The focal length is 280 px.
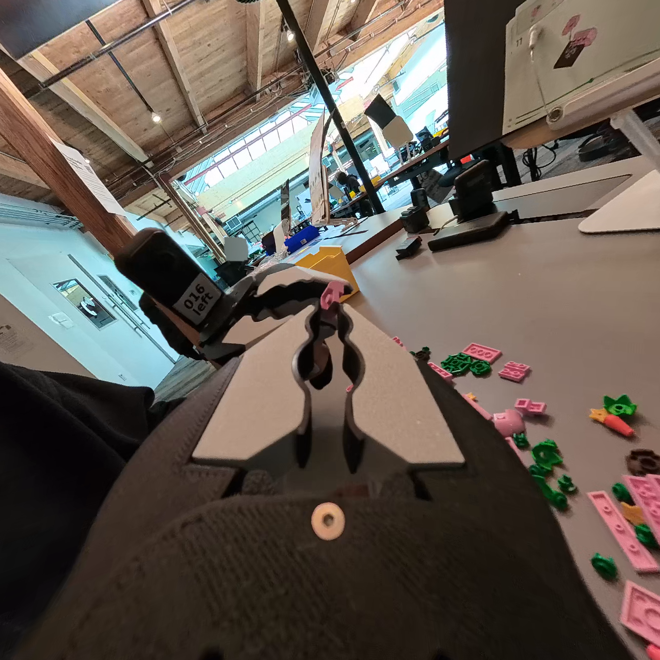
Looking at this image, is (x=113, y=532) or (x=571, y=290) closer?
(x=113, y=532)

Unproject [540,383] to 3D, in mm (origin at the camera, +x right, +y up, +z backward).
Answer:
(158, -40, -207)

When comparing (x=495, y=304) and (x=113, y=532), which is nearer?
(x=113, y=532)

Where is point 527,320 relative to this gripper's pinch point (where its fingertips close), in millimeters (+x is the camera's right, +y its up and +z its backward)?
(190, -5, -115)

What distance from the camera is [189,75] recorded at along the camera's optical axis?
418.7cm

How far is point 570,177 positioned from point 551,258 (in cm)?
29.5

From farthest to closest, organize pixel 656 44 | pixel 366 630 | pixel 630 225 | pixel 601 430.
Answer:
pixel 630 225 > pixel 656 44 > pixel 601 430 > pixel 366 630

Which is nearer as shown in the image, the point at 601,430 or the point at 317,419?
the point at 601,430

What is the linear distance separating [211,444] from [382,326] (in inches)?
14.37

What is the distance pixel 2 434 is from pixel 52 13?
8.248ft

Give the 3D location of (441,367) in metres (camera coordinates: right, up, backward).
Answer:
(0.110, -0.037, -0.274)

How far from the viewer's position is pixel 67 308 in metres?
3.785

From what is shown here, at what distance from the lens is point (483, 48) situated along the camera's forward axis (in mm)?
315

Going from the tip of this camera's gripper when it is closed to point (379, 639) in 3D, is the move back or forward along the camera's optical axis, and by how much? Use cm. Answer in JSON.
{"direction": "back", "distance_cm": 11.5}

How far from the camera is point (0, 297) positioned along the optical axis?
3057 mm

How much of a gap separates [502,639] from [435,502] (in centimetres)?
2.0

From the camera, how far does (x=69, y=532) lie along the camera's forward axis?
22.6 centimetres

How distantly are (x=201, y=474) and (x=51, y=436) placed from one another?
0.318 metres

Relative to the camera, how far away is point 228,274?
4.195 m

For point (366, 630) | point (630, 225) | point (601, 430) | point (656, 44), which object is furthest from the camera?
point (630, 225)

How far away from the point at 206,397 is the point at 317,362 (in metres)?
0.179

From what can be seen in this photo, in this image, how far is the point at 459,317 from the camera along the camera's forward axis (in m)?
0.330

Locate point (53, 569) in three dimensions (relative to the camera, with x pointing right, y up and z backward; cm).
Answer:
(-20.5, -17.7, -20.5)

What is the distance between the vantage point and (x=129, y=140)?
4.306 metres

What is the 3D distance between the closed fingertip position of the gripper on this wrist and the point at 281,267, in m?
0.087

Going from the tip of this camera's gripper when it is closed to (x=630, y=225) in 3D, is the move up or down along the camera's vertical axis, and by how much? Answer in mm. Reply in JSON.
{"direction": "up", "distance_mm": 95}

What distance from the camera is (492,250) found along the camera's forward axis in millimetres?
422
